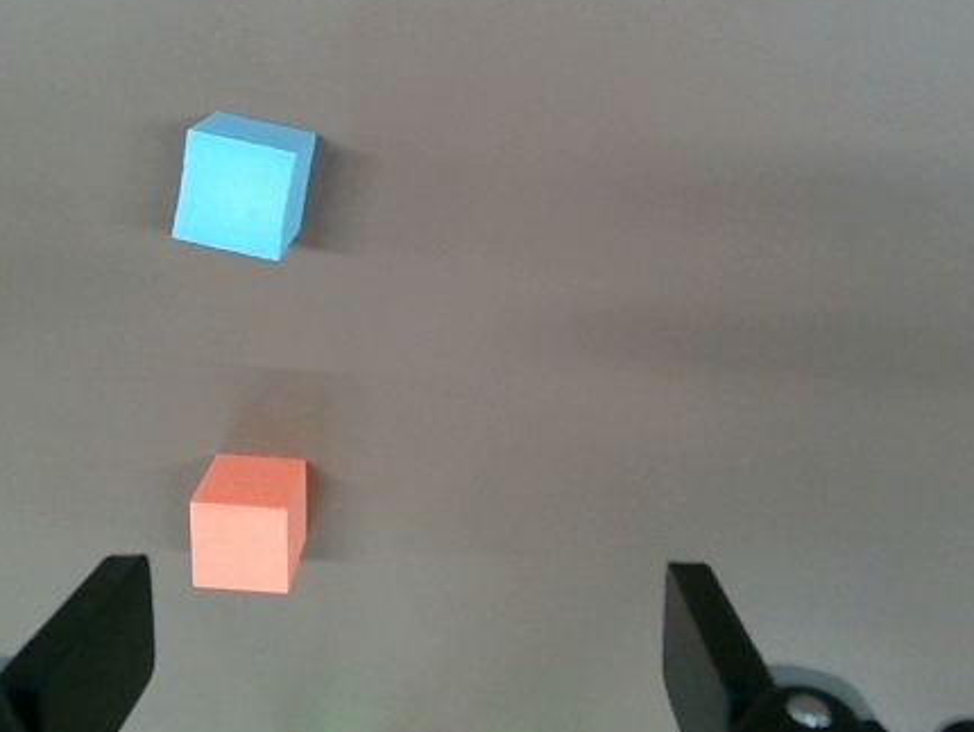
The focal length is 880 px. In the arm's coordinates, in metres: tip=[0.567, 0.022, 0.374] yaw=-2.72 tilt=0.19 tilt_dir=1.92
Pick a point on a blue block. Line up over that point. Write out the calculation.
Blue block: pixel (245, 166)
Spot straight below the gripper: (458, 171)
Gap right in the image ≈ -0.111 m
Gap up in the image ≈ 0.016 m
Image right, in the arm's axes = (cos(yaw), sin(yaw)) = (cos(-2.72), sin(-2.72)) = (-0.912, -0.409)
Image up, in the arm's axes = (-sin(yaw), cos(yaw)) = (0.409, -0.912)
Move = gap right × image right + gap up × image up = -0.111 × (-0.912, -0.409) + 0.016 × (0.409, -0.912) = (0.108, 0.031) m
New position = tip + move = (0.567, 0.022) + (0.108, 0.031) = (0.675, 0.053) m
Length of the move = √(0.108² + 0.031²) = 0.112 m
Lined up already (within 0.02 m)? 0.112 ≥ 0.02, so no
